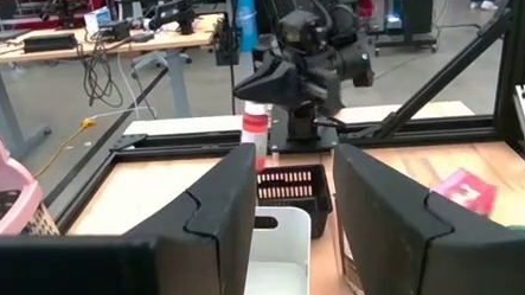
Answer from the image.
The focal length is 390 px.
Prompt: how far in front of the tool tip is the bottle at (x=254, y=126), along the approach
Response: around 0.390 m

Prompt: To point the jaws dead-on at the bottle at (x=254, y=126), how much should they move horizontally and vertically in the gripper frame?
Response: 0.022 m to the left, 0.164 m down

